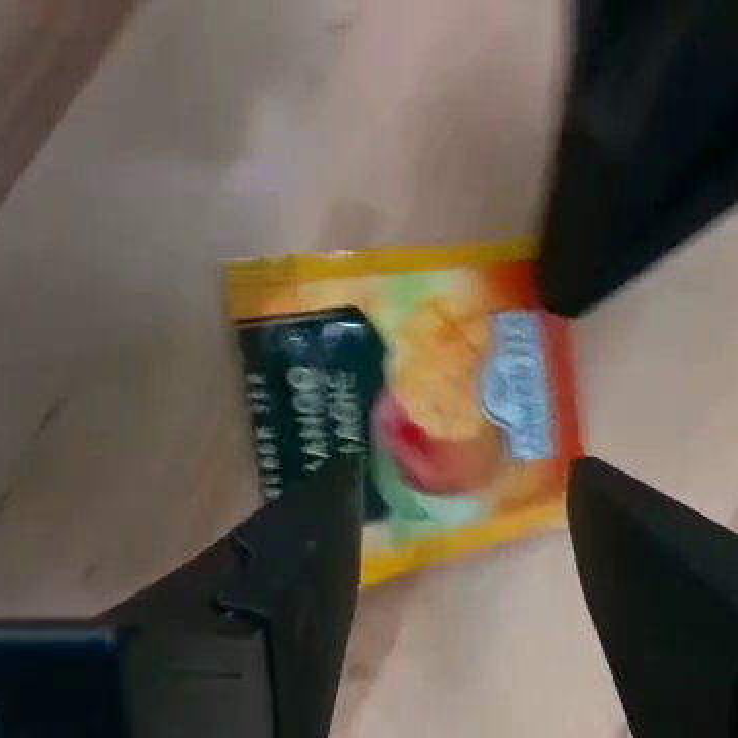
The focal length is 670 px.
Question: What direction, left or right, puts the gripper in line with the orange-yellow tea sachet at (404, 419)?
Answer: left

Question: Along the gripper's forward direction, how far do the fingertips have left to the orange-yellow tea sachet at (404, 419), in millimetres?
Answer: 29

